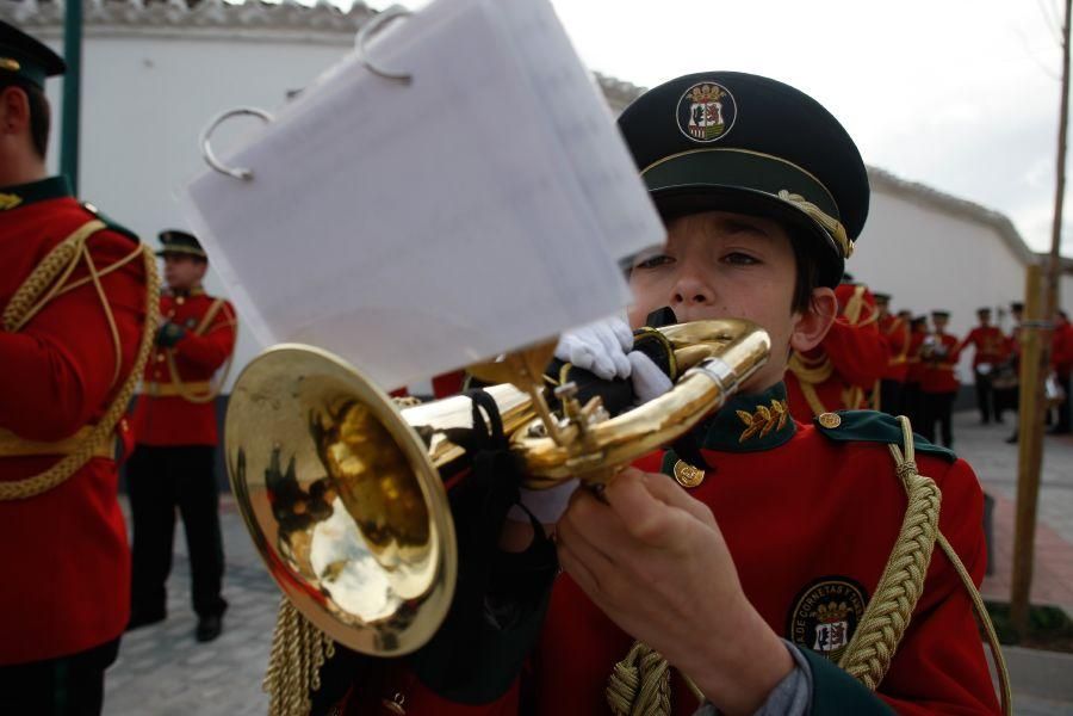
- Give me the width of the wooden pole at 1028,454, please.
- 0.08 m
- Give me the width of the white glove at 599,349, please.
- 0.09 m
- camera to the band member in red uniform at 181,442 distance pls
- 4.01 m
